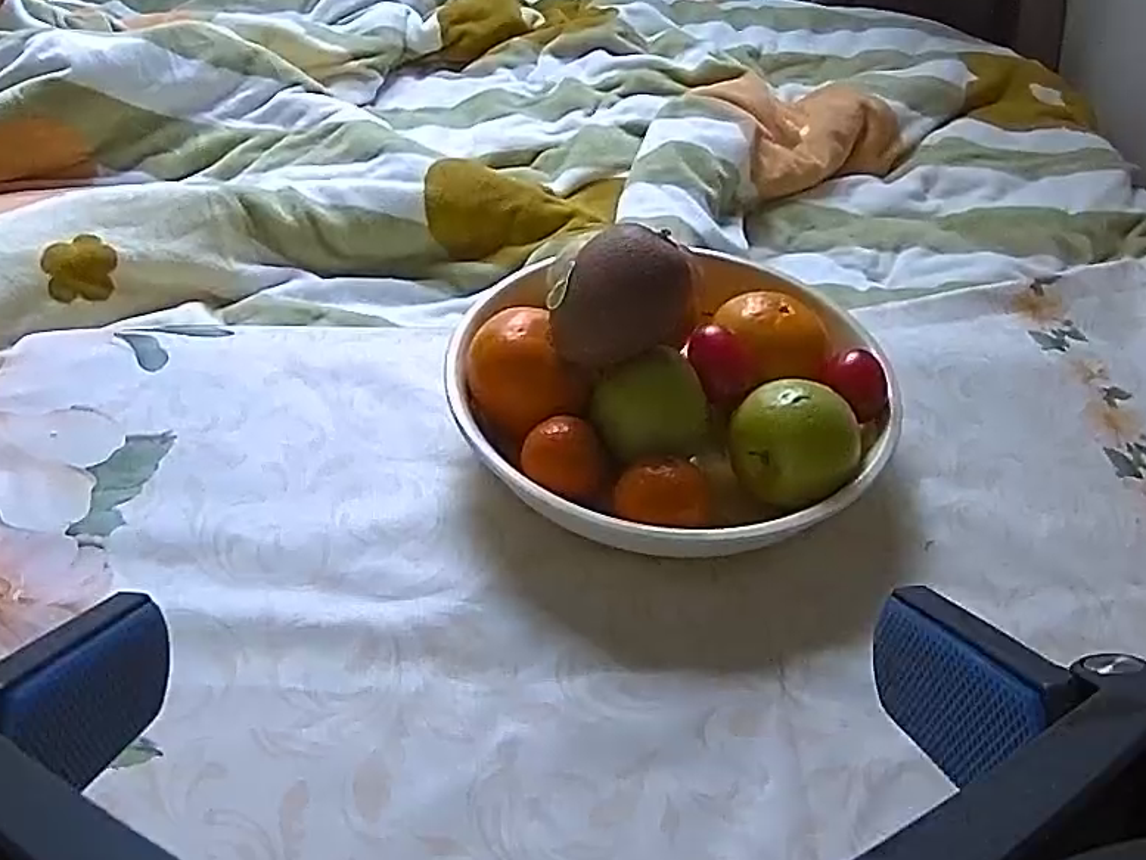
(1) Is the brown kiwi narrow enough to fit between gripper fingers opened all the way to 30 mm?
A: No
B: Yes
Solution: A
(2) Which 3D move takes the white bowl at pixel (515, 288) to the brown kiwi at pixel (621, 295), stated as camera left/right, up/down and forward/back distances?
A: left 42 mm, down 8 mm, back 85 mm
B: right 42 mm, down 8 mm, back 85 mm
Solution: B
